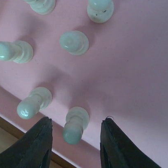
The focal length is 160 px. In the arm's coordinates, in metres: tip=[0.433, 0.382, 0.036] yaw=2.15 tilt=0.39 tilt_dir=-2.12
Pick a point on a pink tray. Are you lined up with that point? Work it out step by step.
Pink tray: pixel (157, 74)
Going straight down, the gripper lands at: (78, 126)
Gap right in the image ~ 0.048 m
Gap up in the image ~ 0.031 m
Image right, in the arm's axes = (cos(yaw), sin(yaw)) = (cos(2.15), sin(2.15)) = (-0.547, 0.837)
Image up, in the arm's axes = (-sin(yaw), cos(yaw)) = (-0.837, -0.547)
Move = gap right * image right + gap up * image up = 0.048 * (-0.547, 0.837) + 0.031 * (-0.837, -0.547) = (-0.052, 0.023) m
Target = tip + move = (0.433, 0.382) + (-0.052, 0.023) = (0.381, 0.405) m
Distance to move = sqrt((-0.052)**2 + 0.023**2) = 0.057 m
Lined up (within 0.02 m)? 0.057 >= 0.02, so no
